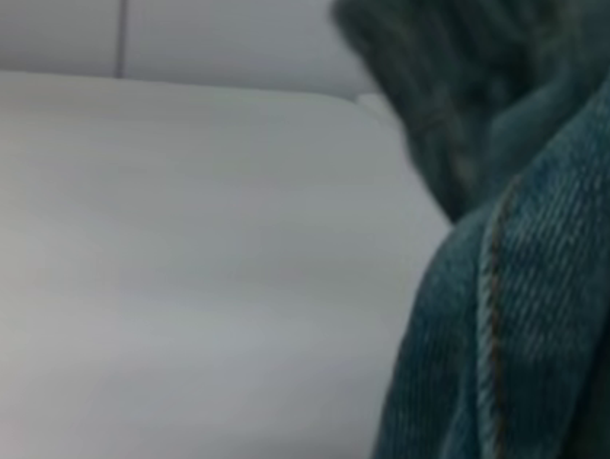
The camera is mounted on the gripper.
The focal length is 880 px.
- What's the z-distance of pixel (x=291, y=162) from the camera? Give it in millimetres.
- roughly 580 mm
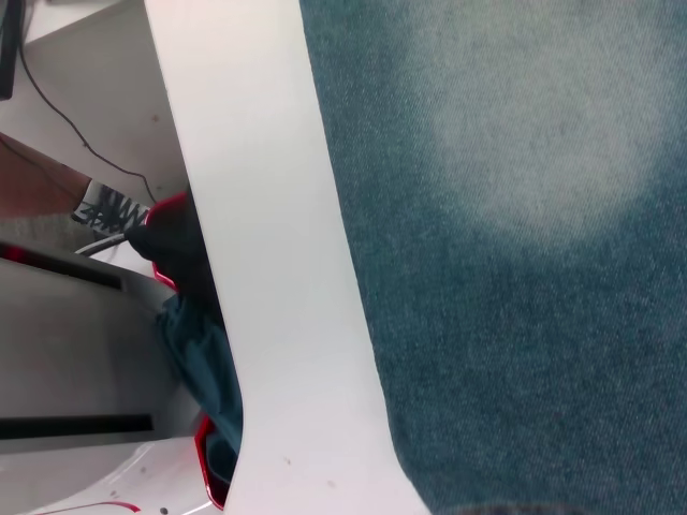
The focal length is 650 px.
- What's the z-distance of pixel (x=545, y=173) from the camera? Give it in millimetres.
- roughly 243 mm
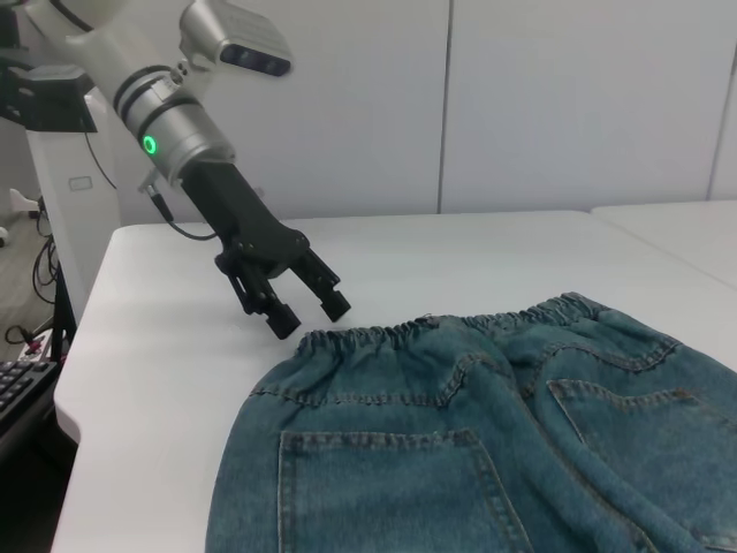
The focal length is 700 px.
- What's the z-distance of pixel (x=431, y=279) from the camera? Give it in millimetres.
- roughly 682 mm
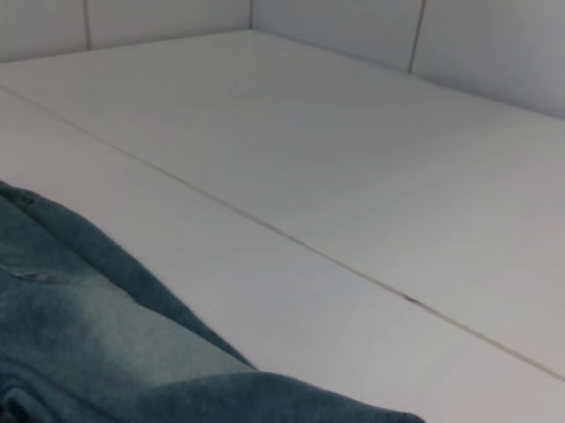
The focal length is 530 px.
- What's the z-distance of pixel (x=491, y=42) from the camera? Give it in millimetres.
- roughly 894 mm
